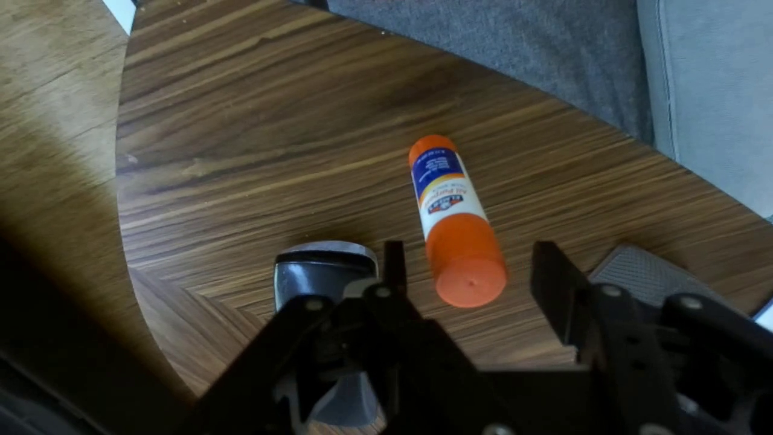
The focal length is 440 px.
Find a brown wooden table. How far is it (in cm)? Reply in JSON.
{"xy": [259, 120], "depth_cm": 22.4}
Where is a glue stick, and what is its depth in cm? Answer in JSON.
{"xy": [447, 199], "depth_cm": 17.6}
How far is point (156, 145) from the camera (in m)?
0.230
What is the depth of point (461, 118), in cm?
23.0
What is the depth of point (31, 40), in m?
1.011
